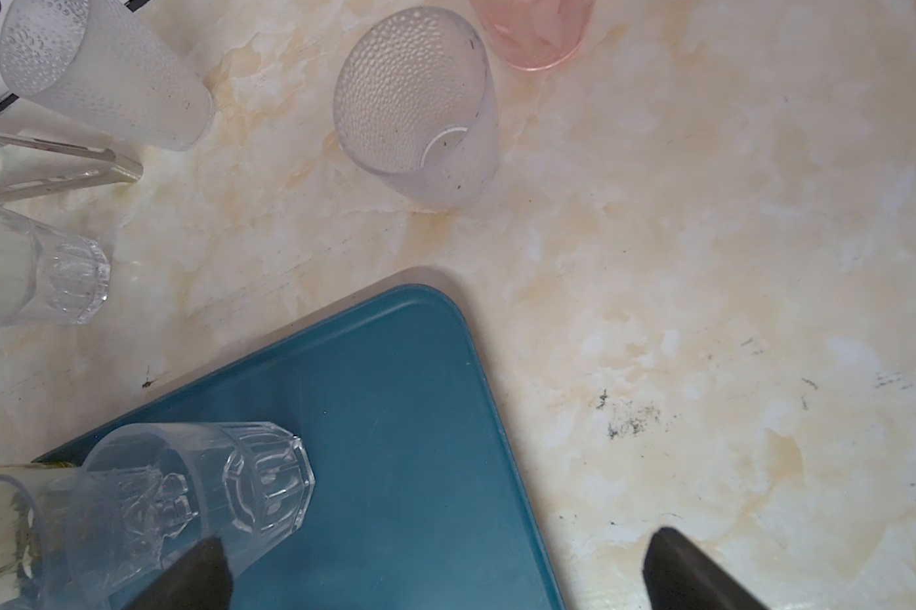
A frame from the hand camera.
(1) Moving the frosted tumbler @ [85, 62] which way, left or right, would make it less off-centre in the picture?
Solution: Right
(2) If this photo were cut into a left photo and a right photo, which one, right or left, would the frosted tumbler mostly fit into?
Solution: Left
